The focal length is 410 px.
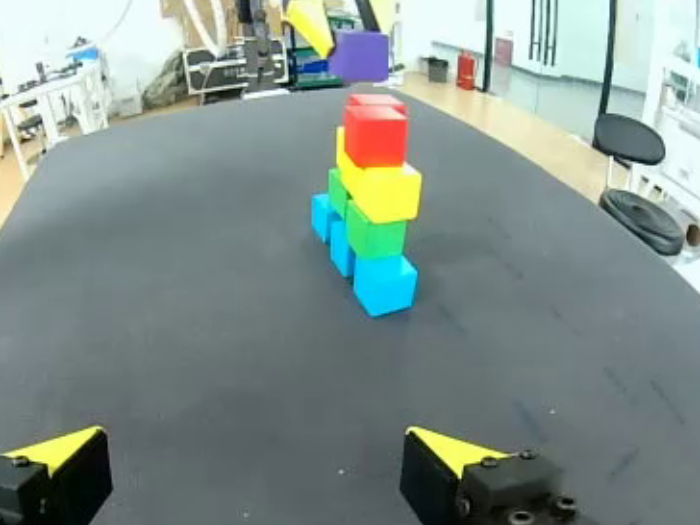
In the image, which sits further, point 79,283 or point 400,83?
point 400,83

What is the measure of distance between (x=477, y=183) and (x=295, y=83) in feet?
12.12

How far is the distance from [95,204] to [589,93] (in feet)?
13.98

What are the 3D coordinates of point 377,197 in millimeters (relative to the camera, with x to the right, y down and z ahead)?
(17, -38, 233)

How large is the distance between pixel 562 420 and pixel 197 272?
0.27 meters

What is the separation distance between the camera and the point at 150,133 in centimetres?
56.6

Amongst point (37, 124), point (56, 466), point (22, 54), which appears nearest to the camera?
point (56, 466)

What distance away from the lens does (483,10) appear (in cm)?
383.2

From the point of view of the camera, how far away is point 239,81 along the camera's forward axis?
3263 millimetres

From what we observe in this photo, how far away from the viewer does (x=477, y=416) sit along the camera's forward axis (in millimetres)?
203

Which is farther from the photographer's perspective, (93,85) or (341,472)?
(93,85)

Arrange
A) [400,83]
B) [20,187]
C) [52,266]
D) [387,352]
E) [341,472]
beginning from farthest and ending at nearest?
[400,83], [20,187], [52,266], [387,352], [341,472]

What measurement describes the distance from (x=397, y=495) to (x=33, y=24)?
4511 millimetres

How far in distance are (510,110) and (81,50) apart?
3.90 meters

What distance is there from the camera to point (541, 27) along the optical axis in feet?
10.99

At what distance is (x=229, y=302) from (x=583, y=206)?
0.41 m

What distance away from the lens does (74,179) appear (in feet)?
1.43

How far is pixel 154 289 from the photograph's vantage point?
0.27 metres

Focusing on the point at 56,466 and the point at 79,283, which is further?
the point at 79,283

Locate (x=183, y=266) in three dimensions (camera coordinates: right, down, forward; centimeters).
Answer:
(-12.8, 0.2, 29.6)

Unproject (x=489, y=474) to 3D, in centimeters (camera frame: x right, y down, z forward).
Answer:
(2.9, 4.0, 6.8)

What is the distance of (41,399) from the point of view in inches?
7.22

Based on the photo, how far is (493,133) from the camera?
3049mm
